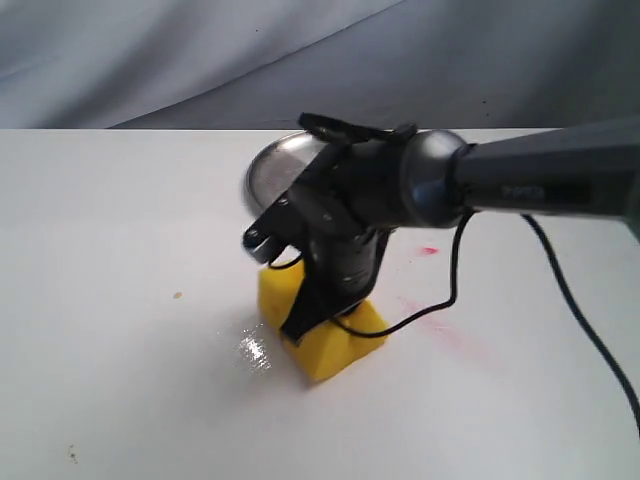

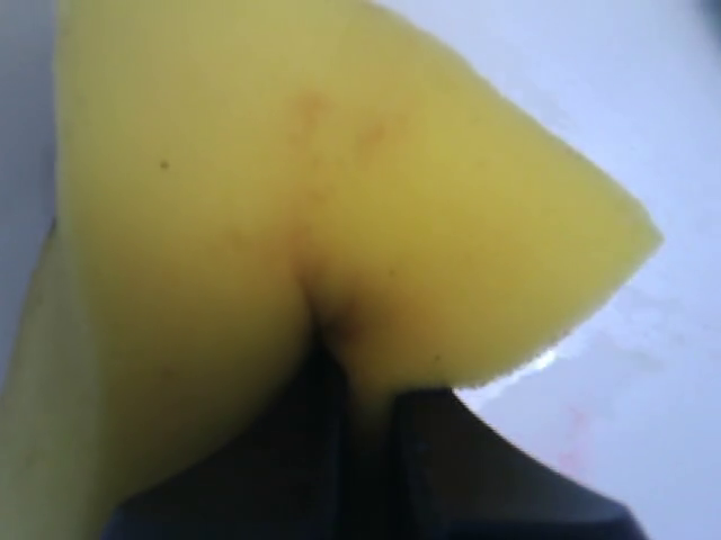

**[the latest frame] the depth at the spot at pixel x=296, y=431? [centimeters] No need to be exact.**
around 8 cm

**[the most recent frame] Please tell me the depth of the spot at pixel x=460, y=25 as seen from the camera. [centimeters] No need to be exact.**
around 14 cm

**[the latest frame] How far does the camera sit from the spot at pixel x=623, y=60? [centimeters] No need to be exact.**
around 16 cm

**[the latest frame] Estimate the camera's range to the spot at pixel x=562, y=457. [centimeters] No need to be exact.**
around 18 cm

